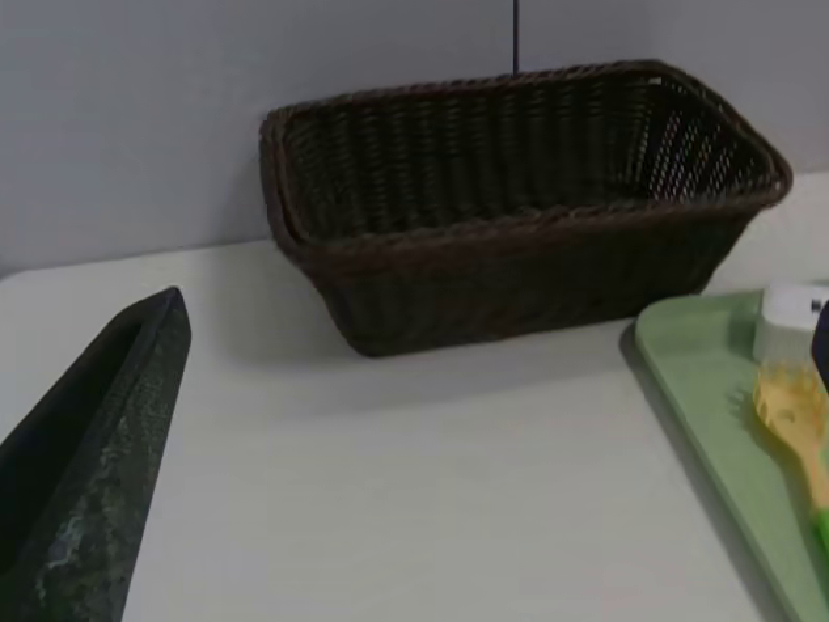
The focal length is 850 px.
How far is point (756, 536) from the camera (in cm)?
38.1
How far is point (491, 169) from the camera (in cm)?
60.6
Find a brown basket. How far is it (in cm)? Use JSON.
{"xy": [466, 198], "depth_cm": 61.3}
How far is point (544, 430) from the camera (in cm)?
45.9
